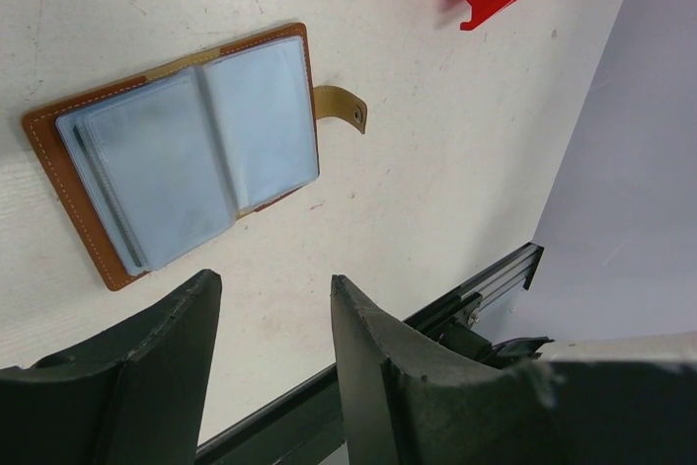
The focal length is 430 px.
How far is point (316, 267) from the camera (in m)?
0.359
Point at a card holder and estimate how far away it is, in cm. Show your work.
Position in the image: (175, 148)
Opposite edges: (65, 205), (309, 76)
Apparent size = √((309 − 65)² + (205 − 76)²) = 276 px
Actual size ≈ 14.8 cm
Distance = focal length × actual size ÷ apparent size = 430 × 14.8 ÷ 276 = 23.1 cm
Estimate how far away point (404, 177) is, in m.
0.388
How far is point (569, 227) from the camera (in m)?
0.704
